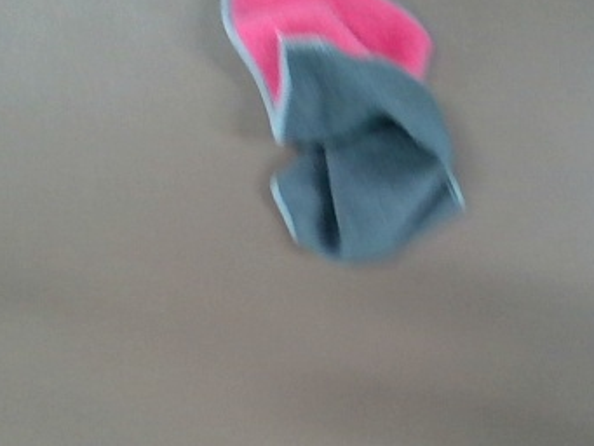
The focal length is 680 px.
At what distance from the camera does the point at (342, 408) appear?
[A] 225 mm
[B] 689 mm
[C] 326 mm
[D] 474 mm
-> [D]
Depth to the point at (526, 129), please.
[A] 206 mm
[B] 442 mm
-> [B]
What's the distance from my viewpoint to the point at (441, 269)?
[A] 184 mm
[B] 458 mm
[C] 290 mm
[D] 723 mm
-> [B]
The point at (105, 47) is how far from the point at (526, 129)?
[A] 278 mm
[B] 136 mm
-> [A]
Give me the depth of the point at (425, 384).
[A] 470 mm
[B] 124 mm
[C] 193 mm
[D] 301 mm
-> [A]
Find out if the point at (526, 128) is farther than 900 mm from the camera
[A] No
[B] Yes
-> [A]
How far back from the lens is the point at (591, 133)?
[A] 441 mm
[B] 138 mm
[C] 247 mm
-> [A]
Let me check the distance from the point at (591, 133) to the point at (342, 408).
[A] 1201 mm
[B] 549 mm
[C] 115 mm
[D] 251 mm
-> [D]
